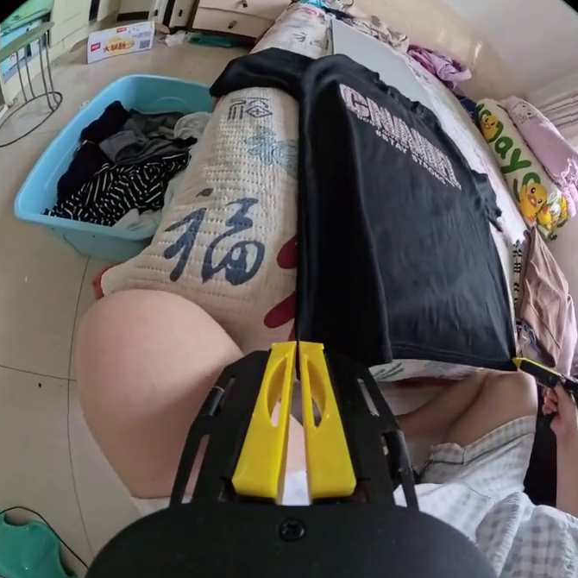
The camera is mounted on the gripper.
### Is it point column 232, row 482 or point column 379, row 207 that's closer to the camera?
point column 232, row 482

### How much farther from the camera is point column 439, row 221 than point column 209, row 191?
~0.134 m

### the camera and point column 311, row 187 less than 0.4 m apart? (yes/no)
yes

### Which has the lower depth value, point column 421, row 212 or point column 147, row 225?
point column 421, row 212

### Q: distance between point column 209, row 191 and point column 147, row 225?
~0.373 m

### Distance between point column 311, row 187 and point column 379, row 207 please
~0.103 m

